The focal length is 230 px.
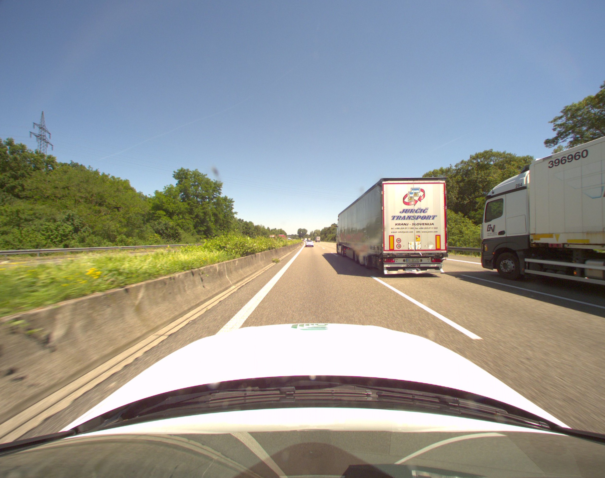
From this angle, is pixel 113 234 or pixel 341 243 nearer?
pixel 341 243

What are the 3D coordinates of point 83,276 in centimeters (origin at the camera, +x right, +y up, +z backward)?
(-303, -53, -307)

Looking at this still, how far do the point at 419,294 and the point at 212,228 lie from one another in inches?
2282

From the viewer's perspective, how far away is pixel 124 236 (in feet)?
101

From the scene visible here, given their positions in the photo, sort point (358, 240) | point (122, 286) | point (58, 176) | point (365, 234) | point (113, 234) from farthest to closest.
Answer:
1. point (113, 234)
2. point (58, 176)
3. point (358, 240)
4. point (365, 234)
5. point (122, 286)

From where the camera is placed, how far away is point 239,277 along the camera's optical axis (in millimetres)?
8455

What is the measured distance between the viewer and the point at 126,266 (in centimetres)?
485

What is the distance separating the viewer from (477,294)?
599cm

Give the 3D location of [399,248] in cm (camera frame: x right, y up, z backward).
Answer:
(315, -38, -771)

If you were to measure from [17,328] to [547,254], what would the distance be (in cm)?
1091

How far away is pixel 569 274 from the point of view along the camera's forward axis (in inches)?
245

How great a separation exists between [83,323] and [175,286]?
2.00 metres

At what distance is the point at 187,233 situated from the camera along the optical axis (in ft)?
159

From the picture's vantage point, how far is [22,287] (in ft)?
9.53

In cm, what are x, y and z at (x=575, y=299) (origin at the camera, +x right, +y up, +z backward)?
(647, -146, -544)

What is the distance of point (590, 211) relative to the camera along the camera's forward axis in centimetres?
573

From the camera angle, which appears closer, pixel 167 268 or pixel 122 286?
pixel 122 286

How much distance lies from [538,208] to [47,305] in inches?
435

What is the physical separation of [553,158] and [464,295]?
512cm

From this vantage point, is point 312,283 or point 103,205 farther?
point 103,205

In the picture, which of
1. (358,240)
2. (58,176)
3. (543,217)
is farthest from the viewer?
(58,176)

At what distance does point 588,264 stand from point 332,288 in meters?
6.57

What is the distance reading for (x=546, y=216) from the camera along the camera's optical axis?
6.79 meters
